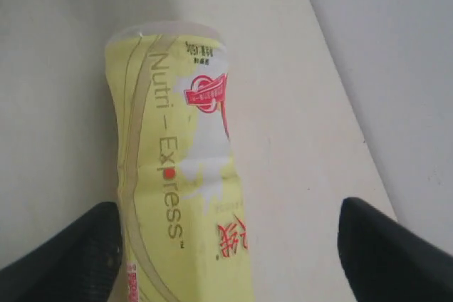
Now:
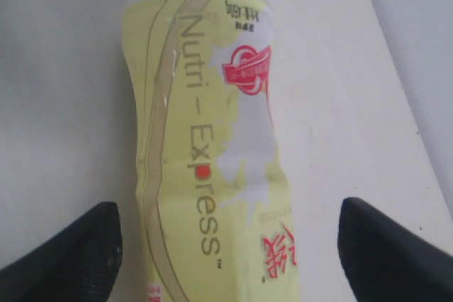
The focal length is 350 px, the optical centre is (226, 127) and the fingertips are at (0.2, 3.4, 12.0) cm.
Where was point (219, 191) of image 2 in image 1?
[181, 188]
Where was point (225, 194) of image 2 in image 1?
[187, 190]
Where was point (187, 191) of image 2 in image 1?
[157, 189]
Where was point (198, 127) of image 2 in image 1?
[165, 138]
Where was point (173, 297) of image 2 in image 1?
[146, 272]
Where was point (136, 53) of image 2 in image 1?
[117, 81]
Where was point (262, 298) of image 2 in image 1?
[216, 271]
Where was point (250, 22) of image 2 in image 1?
[205, 57]
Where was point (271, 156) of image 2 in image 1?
[224, 161]
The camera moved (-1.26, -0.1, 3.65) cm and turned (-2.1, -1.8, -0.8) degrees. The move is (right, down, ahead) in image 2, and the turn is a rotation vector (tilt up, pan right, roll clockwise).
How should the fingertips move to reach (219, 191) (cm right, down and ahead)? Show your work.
Match in image 1: (181, 188)
Lens distortion: small
With the camera's turn undone = (181, 188) rotated by (2.1, 1.8, 0.8) degrees = (192, 174)
Shift in x = 192 − 219 = -27 px
Pixels from centre = 192 − 226 = -34 px
Depth = (focal length × move right − pixels from centre × move ahead) ÷ shift = (350 × (-1.26) − (-34) × 3.65) ÷ (-27) = (-441 − (-124.1)) ÷ (-27) = -316.9 ÷ (-27) = 11.7 cm
Right of the camera = (x − centre x) × depth ÷ focal length = (219 − 226) × 11.7 ÷ 350 = -0.2 cm
Down from the camera = (y − centre y) × depth ÷ focal length = (191 − 127) × 11.7 ÷ 350 = 2.1 cm
From the fingertips = (right, down, depth) − fingertips = (-0.2, 2.1, 11.7) − (0.2, 3.4, 12.0) = (-0.4, -1.3, -0.3) cm
Between the fingers? maybe
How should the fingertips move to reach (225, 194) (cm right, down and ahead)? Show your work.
Match in image 1: (187, 190)
Lens distortion: small
With the camera's turn undone = (187, 190) rotated by (2.1, 1.8, 0.8) degrees = (198, 176)
Shift in x = 198 − 225 = -27 px
Pixels from centre = 198 − 226 = -28 px
Depth = (focal length × move right − pixels from centre × move ahead) ÷ shift = (350 × (-1.26) − (-28) × 3.65) ÷ (-27) = (-441 − (-102.2)) ÷ (-27) = -338.8 ÷ (-27) = 12.5 cm
Right of the camera = (x − centre x) × depth ÷ focal length = (225 − 226) × 12.5 ÷ 350 = 0.0 cm
Down from the camera = (y − centre y) × depth ÷ focal length = (194 − 127) × 12.5 ÷ 350 = 2.4 cm
From the fingertips = (right, down, depth) − fingertips = (0.0, 2.4, 12.5) − (0.2, 3.4, 12.0) = (-0.2, -1.0, 0.5) cm
Between the fingers? maybe
